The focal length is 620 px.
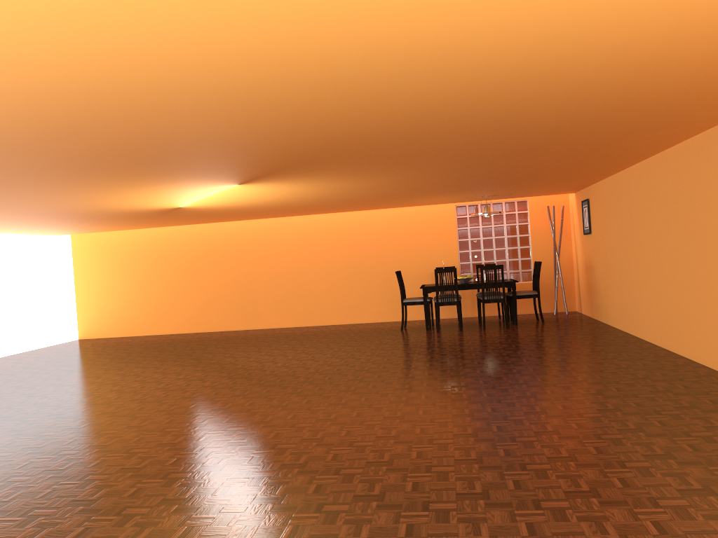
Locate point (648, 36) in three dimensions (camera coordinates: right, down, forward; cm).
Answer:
(106, -85, 227)

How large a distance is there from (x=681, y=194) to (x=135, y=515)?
4491mm

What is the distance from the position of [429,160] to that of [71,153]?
2552 mm

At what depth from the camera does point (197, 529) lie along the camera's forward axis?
7.71ft

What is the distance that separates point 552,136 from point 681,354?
7.56 ft

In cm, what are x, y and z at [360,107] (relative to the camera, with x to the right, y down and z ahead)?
(1, -79, 302)

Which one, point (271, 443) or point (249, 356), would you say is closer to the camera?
point (271, 443)

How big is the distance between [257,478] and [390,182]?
12.3ft

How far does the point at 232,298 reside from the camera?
9957mm

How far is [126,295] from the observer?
1021cm

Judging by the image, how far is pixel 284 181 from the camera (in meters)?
5.43

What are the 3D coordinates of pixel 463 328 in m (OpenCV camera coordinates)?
(1.36, 0.78, 8.04)

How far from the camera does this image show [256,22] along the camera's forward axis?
1892 mm

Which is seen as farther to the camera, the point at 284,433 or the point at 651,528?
the point at 284,433

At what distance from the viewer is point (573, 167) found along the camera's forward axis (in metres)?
5.93

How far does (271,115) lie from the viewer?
307cm

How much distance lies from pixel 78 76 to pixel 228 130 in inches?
43.2

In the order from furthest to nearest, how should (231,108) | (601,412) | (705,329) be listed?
1. (705,329)
2. (601,412)
3. (231,108)

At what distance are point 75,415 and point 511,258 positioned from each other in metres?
6.63

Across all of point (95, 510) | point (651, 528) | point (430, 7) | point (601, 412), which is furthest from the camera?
point (601, 412)

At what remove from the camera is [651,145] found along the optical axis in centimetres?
488

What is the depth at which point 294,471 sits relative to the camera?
9.60 feet
